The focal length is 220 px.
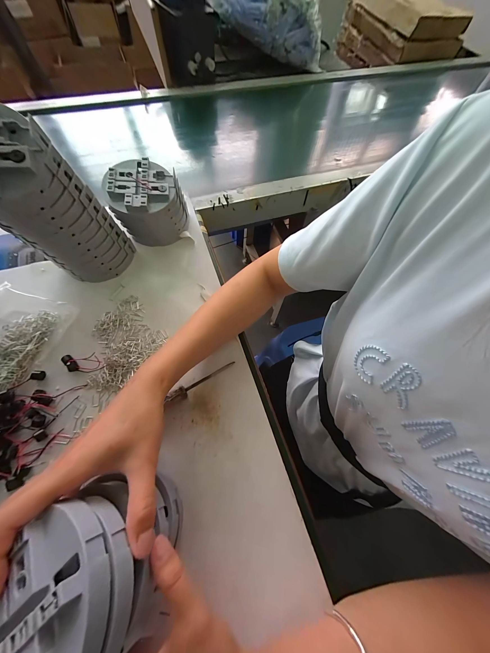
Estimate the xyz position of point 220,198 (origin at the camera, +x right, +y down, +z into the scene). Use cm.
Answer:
(-4.8, -25.1, 43.1)

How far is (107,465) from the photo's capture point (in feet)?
0.548

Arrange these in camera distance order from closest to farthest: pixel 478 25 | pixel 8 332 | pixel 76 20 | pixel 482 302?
pixel 482 302
pixel 8 332
pixel 478 25
pixel 76 20

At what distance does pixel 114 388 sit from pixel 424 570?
1.893 ft

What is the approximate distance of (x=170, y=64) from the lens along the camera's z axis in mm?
573

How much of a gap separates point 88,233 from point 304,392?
0.408m

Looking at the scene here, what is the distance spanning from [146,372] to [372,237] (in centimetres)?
23.6

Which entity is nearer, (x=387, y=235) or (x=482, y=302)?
(x=482, y=302)

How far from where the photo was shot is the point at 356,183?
493mm

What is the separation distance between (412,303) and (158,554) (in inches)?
10.21

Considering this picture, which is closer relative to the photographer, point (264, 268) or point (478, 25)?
point (264, 268)

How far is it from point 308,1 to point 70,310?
3.299ft

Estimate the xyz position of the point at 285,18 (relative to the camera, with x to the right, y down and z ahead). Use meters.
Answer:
(0.113, -0.855, 0.608)

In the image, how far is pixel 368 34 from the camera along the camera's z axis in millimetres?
810

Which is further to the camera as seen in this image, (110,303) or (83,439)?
(110,303)

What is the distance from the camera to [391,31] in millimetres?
756

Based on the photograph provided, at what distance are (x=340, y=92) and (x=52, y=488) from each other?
1.111 metres

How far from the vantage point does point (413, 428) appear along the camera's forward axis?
16.8 centimetres

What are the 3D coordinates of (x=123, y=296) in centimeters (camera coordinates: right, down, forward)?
(-18.5, -4.6, 33.3)

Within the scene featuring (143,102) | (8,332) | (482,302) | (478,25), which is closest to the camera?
(482,302)

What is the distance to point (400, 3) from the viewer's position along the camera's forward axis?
73.2cm

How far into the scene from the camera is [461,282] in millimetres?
134

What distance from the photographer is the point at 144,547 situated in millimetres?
149
